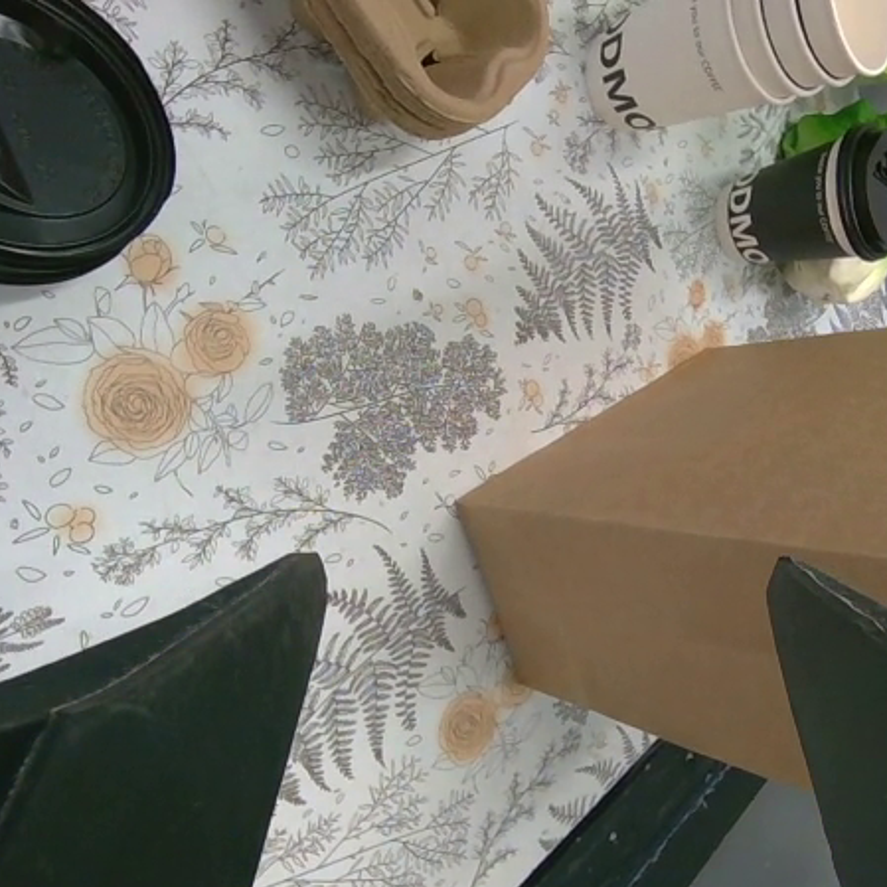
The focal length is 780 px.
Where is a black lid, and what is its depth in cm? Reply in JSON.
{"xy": [874, 166], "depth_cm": 49.6}
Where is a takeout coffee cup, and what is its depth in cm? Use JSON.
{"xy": [830, 202], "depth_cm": 50.4}
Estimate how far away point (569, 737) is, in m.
0.486
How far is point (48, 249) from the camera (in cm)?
24.7
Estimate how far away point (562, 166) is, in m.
0.463
